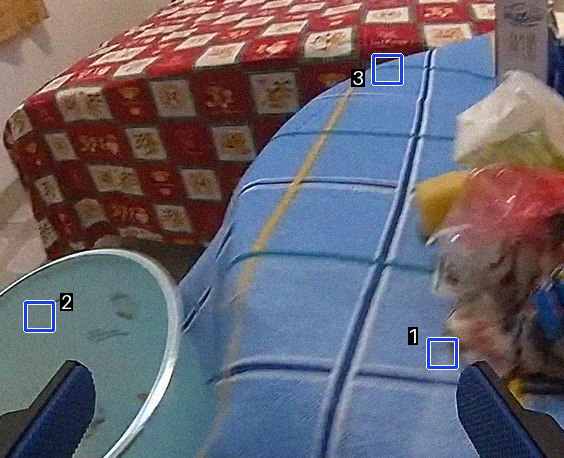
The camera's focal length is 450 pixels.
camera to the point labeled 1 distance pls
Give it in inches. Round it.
About 8 inches.
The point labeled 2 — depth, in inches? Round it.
It's about 14 inches away.
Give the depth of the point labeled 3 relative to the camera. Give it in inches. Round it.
19 inches, roughly.
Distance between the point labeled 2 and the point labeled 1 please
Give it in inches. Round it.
Estimated: 13 inches.
